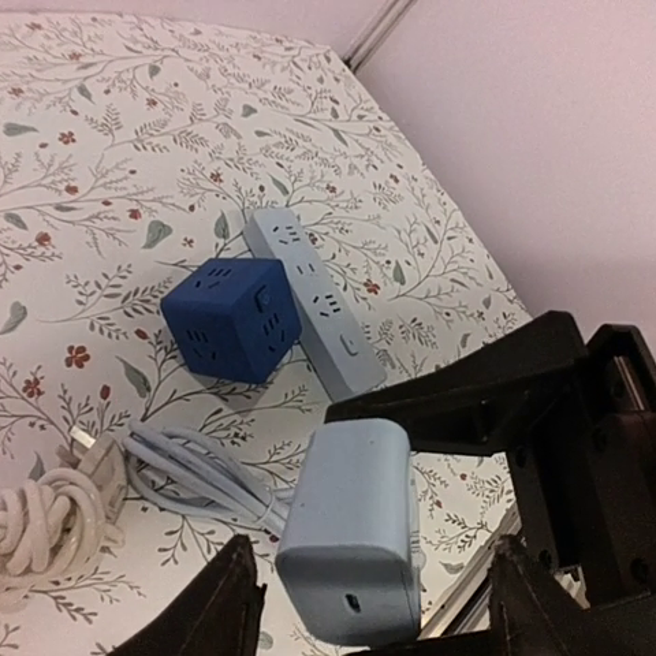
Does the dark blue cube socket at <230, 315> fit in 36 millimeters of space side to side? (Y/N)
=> N
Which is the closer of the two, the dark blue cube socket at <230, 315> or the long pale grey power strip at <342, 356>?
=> dark blue cube socket
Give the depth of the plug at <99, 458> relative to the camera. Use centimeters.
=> 20.4
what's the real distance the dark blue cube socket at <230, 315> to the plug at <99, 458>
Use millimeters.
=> 105
